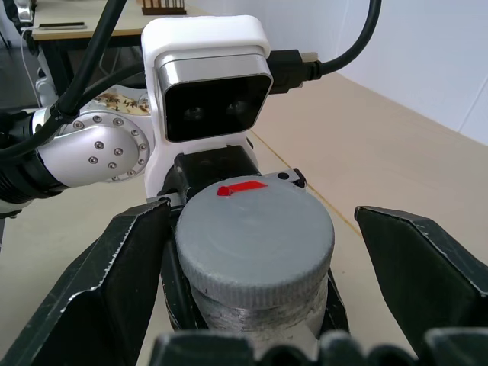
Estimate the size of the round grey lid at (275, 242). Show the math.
Actual size: about 4.2 cm
Opposite edges: (177, 242), (333, 242)
Size in the image = 333 - 177 = 156 px
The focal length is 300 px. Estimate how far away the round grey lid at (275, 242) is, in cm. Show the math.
Distance = focal length * actual size / size in the image = 300 * 4.2 / 156 = 8.1 cm
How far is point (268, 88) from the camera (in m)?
0.115
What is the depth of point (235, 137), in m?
0.150
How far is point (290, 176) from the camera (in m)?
0.152
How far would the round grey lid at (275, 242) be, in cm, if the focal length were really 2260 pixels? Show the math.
Distance = focal length * actual size / size in the image = 2260 * 4.2 / 156 = 60.8 cm
